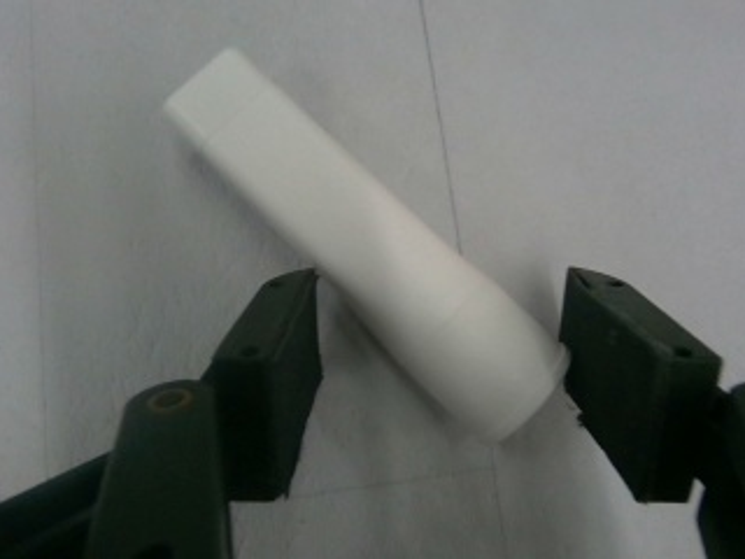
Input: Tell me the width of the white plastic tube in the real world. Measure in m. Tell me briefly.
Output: Somewhere near 0.018 m.
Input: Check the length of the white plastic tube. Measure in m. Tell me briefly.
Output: 0.087 m.
